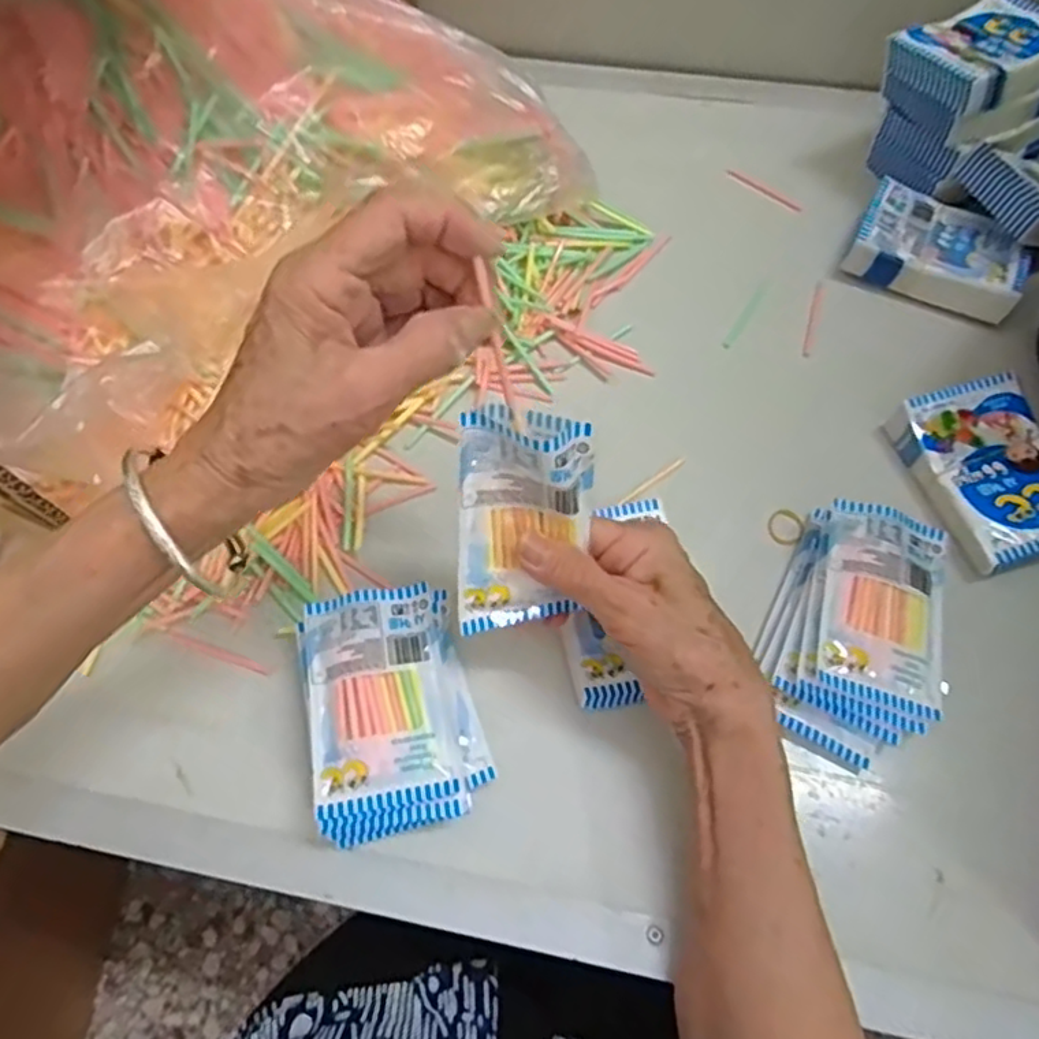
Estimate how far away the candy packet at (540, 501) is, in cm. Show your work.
Edges: (502, 405), (501, 628)
Real size ≈ 9.9 cm
Size in pixels = √((502 - 501)² + (628 - 405)²) = 223 px
Focal length ≈ 770 px
Distance from the camera = focal length · real size / size in pixels = 770 · 9.9 / 223 = 34.2 cm
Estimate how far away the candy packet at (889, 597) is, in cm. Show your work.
Edges: (888, 507), (873, 704)
Real size ≈ 10.0 cm
Size in pixels = √((888 - 873)² + (704 - 507)²) = 198 px
Distance from the camera = focal length · real size / size in pixels = 770 · 10.0 / 198 = 38.9 cm
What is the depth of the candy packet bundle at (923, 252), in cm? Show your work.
Edges: (858, 223), (1023, 290)
Real size ≈ 11.8 cm
Size in pixels = √((1023 - 858)² + (290 - 223)²) = 178 px
Distance from the camera = focal length · real size / size in pixels = 770 · 11.8 / 178 = 51.0 cm
